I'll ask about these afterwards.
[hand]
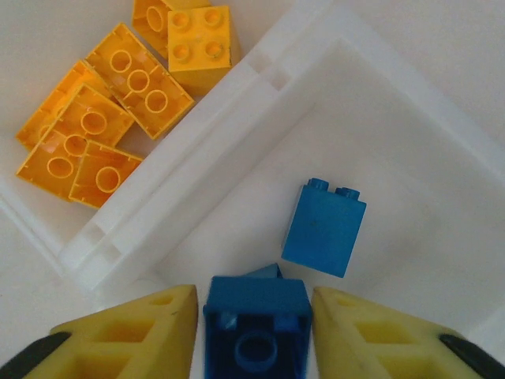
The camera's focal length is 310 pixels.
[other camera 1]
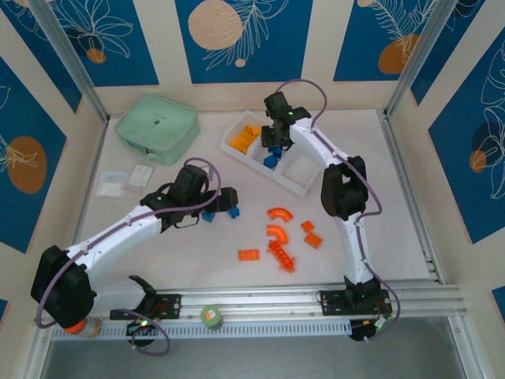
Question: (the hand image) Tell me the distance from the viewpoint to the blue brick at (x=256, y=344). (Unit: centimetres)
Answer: Somewhere near 8.4cm.

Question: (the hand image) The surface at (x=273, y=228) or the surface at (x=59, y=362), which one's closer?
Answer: Should be the surface at (x=59, y=362).

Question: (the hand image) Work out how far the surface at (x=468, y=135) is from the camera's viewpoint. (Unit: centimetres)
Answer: Roughly 10.4cm from the viewpoint.

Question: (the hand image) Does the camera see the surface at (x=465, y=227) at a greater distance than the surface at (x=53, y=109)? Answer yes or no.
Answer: No.

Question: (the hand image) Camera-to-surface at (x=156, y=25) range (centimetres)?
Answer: It's roughly 17.7cm from the lens.

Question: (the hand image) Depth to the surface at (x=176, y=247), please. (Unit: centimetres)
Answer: Approximately 18.9cm.

